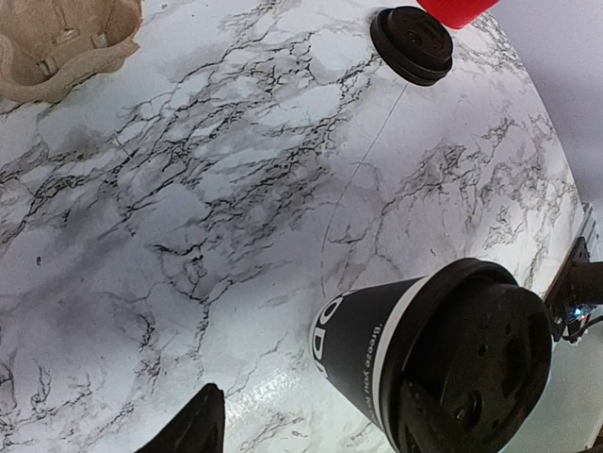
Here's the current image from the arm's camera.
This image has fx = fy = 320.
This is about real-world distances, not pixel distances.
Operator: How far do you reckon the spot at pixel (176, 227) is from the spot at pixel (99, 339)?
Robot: about 8 centimeters
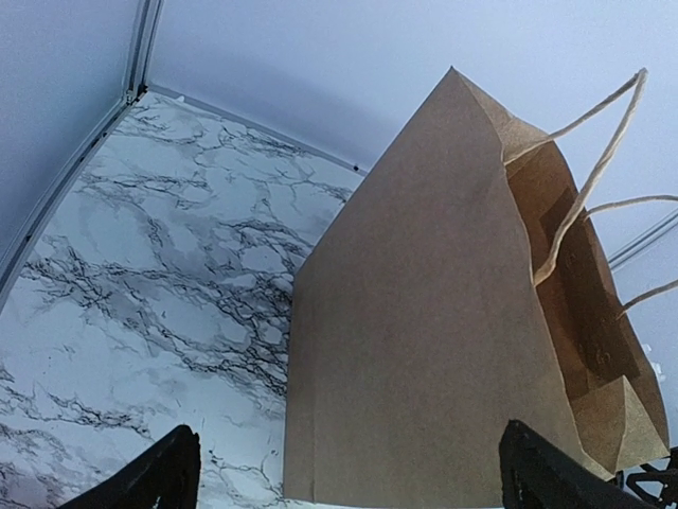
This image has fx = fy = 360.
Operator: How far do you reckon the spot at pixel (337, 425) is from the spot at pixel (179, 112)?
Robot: about 50 centimeters
